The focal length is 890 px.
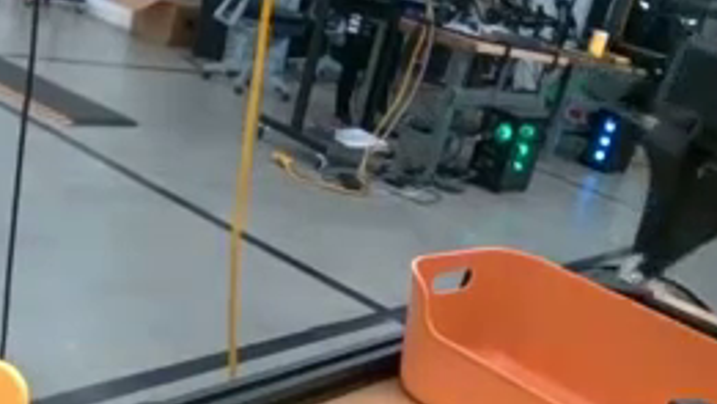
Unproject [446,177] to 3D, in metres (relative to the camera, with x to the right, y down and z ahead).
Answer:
(0.408, -0.108, 4.226)

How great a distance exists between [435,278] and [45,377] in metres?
1.373

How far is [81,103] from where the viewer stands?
382.0 centimetres

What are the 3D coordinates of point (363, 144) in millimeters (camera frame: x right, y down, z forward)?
(19, -238, 3820)

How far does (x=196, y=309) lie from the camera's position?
221.9 centimetres

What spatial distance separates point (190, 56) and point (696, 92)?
4.945m

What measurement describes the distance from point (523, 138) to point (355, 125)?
0.775 meters

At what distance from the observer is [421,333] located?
1.669 ft

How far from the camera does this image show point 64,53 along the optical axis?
455.6 cm

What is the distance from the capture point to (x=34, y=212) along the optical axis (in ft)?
8.312

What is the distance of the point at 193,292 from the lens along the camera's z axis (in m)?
2.322

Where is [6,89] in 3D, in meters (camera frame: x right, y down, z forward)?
(-1.484, -0.470, 3.746)

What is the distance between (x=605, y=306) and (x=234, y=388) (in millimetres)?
267

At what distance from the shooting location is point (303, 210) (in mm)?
3223

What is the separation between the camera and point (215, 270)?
97.79 inches

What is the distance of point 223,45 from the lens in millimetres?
4895
